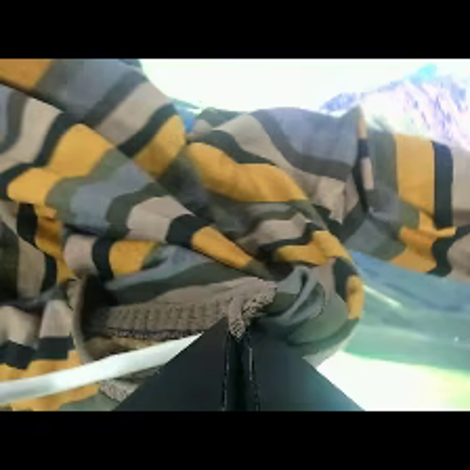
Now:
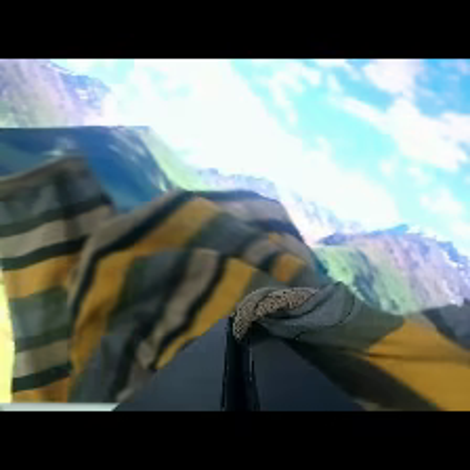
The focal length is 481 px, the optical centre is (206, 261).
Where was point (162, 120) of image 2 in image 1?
out of view
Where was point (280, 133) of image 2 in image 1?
out of view
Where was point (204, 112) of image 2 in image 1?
out of view
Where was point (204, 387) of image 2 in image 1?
on the gripper
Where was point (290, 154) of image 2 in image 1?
out of view
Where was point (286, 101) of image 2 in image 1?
out of view
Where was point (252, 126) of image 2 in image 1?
out of view
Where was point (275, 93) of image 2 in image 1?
out of view
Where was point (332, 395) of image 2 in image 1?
on the gripper
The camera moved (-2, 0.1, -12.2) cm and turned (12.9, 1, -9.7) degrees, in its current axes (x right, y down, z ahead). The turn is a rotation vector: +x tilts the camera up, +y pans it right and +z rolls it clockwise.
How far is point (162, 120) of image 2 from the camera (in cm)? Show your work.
Same point in image 1: out of view, so can't triangulate
Estimated depth: about 63.8 cm
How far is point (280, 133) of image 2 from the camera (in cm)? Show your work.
Same point in image 1: out of view, so can't triangulate
Estimated depth: about 62.1 cm
